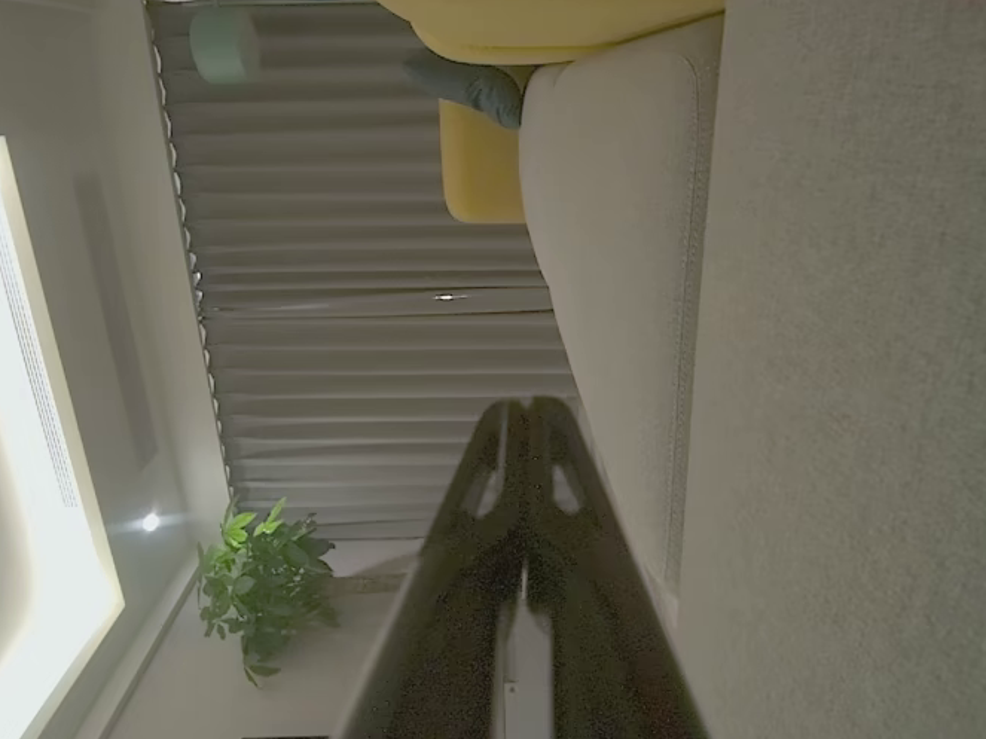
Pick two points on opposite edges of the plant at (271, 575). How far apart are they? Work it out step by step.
Actual span ~ 69.4 cm
Edges: (207, 627), (318, 538)
Apparent span = sqrt((318 - 207)**2 + (627 - 538)**2) = 142 px
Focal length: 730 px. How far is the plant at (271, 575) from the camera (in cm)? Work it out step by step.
Depth = focal length * actual span / apparent span = 730 * 69.4 / 142 = 356.8 cm
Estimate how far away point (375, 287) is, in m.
3.94
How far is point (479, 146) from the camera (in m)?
2.88
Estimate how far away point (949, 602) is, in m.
0.19
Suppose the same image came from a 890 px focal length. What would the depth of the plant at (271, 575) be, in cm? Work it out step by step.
Depth = focal length * actual span / apparent span = 890 * 69.4 / 142 = 435.0 cm
